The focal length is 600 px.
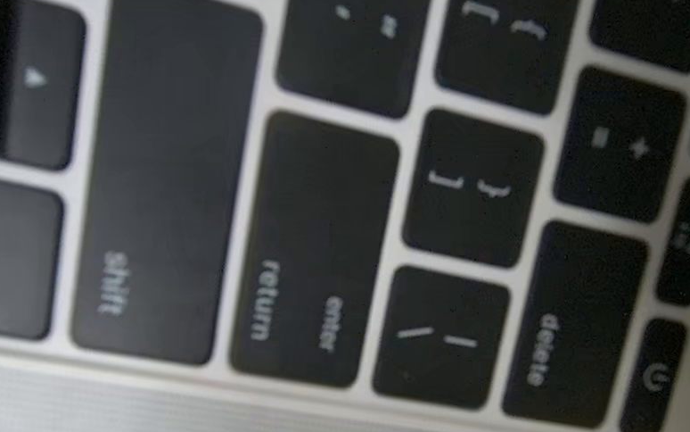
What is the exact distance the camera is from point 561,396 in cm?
7.9

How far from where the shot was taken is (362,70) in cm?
7.3

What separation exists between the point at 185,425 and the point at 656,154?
69 mm

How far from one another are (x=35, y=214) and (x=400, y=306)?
0.043m

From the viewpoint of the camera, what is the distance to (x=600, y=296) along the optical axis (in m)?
0.078

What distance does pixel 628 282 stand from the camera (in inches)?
3.06

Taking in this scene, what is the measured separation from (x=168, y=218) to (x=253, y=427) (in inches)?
1.03

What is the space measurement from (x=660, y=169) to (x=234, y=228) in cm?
5.5

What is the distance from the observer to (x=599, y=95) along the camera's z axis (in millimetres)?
75

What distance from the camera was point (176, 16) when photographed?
0.071 m

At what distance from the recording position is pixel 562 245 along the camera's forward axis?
0.251ft

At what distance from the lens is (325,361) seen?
0.076 m

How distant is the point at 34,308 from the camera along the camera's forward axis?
0.073 m

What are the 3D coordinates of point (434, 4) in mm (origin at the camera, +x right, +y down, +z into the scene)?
(11, -22, 73)

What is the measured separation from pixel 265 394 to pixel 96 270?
0.078ft

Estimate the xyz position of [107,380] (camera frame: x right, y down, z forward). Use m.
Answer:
(-0.028, 0.019, 0.074)

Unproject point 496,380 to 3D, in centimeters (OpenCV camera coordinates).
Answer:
(2.1, 2.1, 7.8)

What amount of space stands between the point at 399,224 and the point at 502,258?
0.047ft
